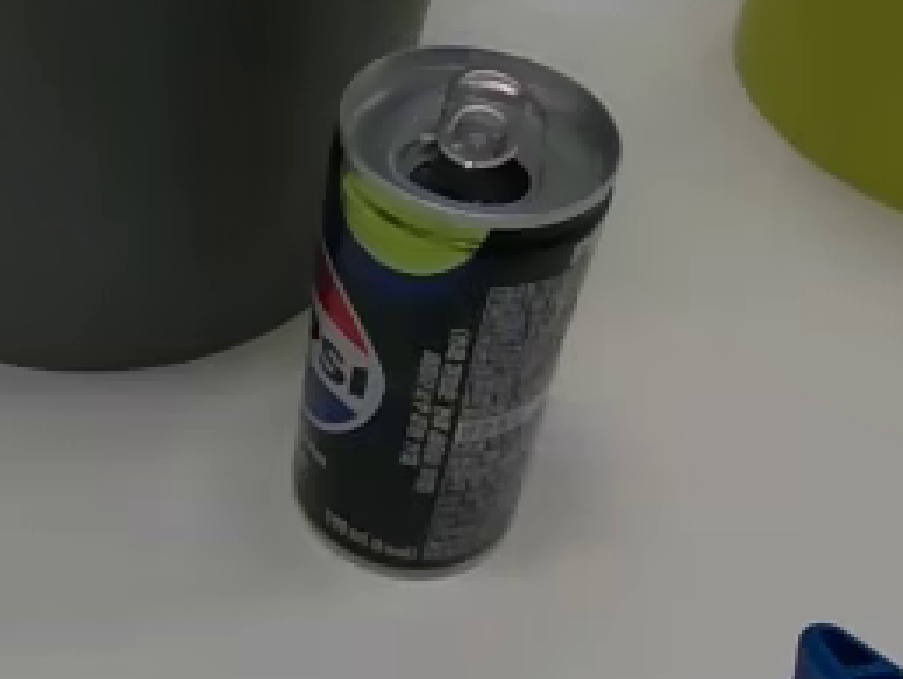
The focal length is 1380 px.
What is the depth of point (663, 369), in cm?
35.4
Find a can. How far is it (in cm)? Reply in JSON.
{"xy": [449, 355], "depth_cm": 25.4}
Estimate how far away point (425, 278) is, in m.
0.244
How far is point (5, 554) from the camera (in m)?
0.300
